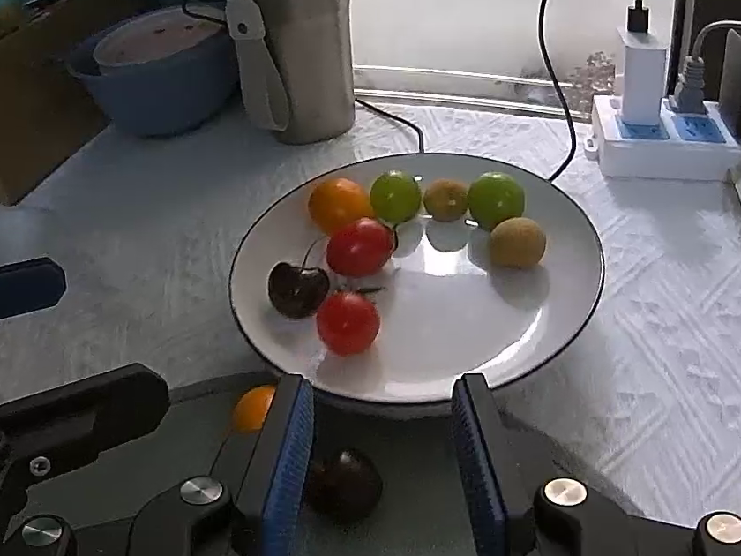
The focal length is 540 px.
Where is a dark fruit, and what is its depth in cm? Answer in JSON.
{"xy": [342, 487], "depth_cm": 17.5}
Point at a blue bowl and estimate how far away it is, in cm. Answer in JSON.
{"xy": [166, 77], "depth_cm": 37.5}
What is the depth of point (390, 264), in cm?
28.5
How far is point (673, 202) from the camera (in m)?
0.300
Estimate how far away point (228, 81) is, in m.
0.428
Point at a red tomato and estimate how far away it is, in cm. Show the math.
Position in the image: (347, 320)
Edges: (325, 301), (369, 345)
Apparent size = sqrt((369 - 325)^2 + (345 - 301)^2) = 62 px
True size ≈ 2.7 cm
Distance from the camera = focal length * true size / apparent size = 540 * 2.7 / 62 = 23.5 cm
